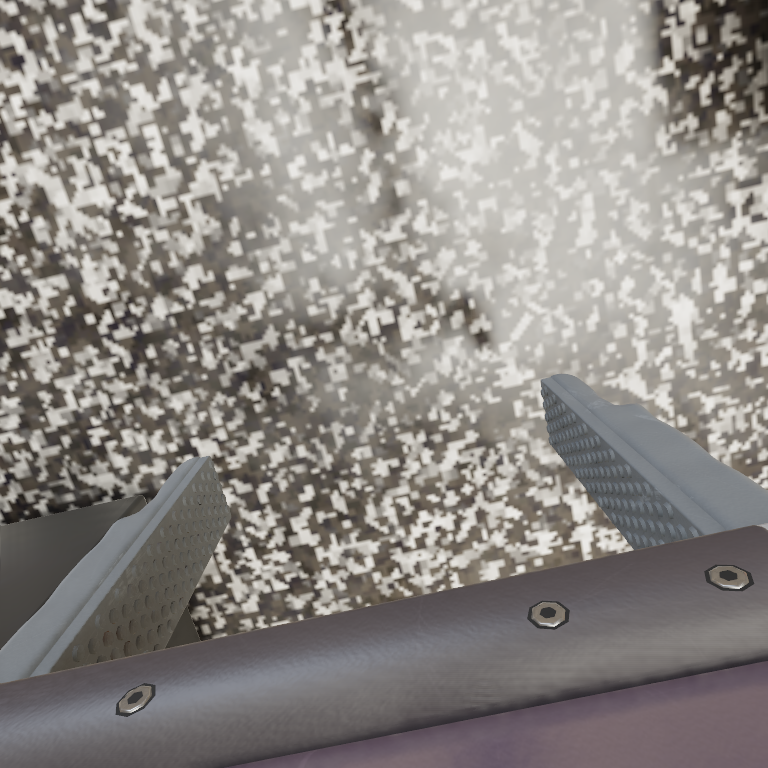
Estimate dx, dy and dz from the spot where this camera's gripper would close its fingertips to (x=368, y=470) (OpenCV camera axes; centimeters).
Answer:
(-0.6, 1.9, 7.8)

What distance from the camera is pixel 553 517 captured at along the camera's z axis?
0.270 metres

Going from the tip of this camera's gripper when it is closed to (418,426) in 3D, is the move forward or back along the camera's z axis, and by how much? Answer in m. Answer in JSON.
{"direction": "forward", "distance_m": 0.072}

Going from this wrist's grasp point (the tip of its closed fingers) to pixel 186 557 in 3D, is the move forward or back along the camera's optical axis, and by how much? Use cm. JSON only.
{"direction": "back", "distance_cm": 3.5}

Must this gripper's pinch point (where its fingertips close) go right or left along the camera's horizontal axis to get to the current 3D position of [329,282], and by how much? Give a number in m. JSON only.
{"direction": "left", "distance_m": 0.022}

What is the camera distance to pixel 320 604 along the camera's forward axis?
28.3cm

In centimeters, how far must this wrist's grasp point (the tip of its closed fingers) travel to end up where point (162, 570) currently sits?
7.6

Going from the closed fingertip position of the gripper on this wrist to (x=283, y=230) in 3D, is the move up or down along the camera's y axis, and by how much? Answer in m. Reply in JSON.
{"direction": "up", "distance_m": 0.087}

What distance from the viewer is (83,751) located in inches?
2.40

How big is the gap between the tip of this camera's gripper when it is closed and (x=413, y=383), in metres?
0.072

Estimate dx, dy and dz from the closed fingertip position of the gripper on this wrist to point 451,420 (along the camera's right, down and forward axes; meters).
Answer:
(0.033, -0.005, 0.072)

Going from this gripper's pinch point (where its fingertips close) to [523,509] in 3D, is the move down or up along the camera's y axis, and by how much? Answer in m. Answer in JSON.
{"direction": "down", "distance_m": 0.039}

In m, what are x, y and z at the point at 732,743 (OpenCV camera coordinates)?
(0.028, 0.029, 0.045)

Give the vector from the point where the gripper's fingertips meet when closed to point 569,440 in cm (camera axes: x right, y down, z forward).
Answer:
(5.4, -0.6, -2.6)

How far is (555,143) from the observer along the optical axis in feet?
0.735

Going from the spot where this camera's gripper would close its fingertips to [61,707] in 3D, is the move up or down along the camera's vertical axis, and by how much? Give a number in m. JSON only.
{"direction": "down", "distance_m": 0.018}

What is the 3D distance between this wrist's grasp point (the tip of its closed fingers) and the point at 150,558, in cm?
7.8

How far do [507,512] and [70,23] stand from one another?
276 millimetres

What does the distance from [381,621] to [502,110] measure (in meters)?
0.211

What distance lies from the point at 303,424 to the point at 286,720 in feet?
0.657
